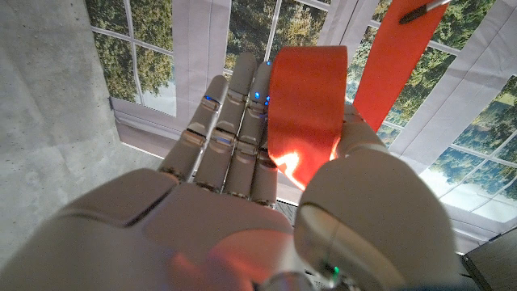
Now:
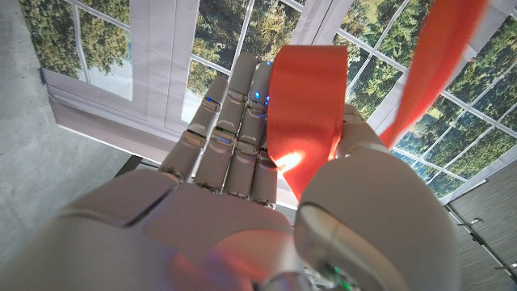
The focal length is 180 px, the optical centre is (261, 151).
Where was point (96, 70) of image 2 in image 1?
[148, 93]
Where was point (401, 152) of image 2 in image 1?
[461, 149]
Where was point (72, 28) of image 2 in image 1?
[131, 61]
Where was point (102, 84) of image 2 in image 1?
[152, 104]
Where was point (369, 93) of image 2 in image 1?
[413, 84]
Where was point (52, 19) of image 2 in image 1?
[117, 57]
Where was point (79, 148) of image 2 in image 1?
[136, 161]
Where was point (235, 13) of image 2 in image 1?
[262, 24]
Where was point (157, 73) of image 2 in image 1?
[196, 90]
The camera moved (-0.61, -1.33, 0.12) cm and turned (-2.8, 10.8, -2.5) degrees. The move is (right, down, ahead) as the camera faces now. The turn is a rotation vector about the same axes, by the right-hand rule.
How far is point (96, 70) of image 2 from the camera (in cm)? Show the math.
In image 1: (148, 93)
Lens distortion: small, but non-square pixels can throw off triangulation
Estimated depth ~ 52.3 cm
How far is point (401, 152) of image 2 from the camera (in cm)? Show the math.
In image 1: (461, 149)
Lens distortion: small
Without the rotation = (461, 149) rotated by (2.8, -10.8, 2.5) degrees = (398, 148)
Parallax in y = 148 - 152 = -4 px, too small to triangulate
Estimated depth ~ 65.1 cm
